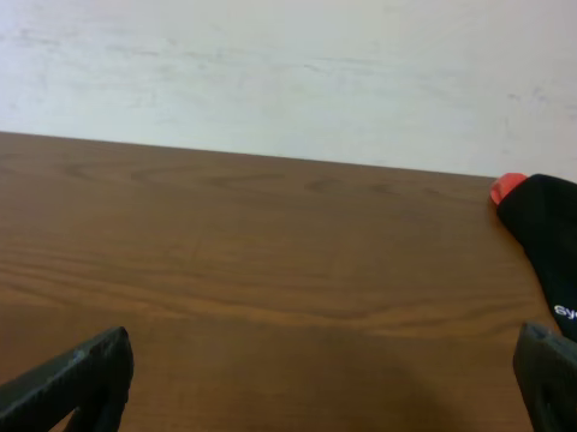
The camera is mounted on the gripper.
How far does the point at (83, 269) sit from the point at (164, 117) in inches? Digits only.
11.8

Of the point at (164, 117) and the point at (501, 241), which is a longer way from the camera?
point at (164, 117)

Length of the straight line joining the point at (515, 256) and the point at (334, 89) in inches? Digits only.
12.6

Which one is less deep in the scene, the point at (296, 288) or the point at (183, 79)?
point at (296, 288)

The point at (83, 269) — depth in inches? Digits only.
14.6

Is the point at (334, 89) nearer to the camera than the point at (515, 256), or the other way round?
point at (515, 256)

